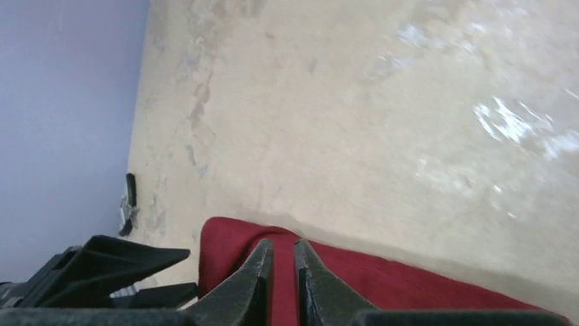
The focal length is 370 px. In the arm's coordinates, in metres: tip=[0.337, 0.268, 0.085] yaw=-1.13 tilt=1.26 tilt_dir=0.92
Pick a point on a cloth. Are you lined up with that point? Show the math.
Cloth: at (401, 287)
Going straight down, the gripper lands at: (402, 247)
Error right in the picture: about 0.005 m
Error up in the picture: about -0.019 m
Picture right, in the arm's axes = (cos(yaw), sin(yaw)) = (cos(-1.13), sin(-1.13)) = (0.427, -0.904)
Picture up, in the arm's axes = (-sin(yaw), cos(yaw)) = (0.904, 0.427)
Move = error right * picture right + error up * picture up = 0.005 * (0.427, -0.904) + (-0.019) * (0.904, 0.427) = (-0.015, -0.013) m
New position = tip + move = (0.337, 0.268) + (-0.015, -0.013) = (0.322, 0.255) m
Distance to move = sqrt((-0.015)^2 + (-0.013)^2) = 0.01985 m
Lined up (within 0.02 m)? 0.01985 < 0.02, so yes
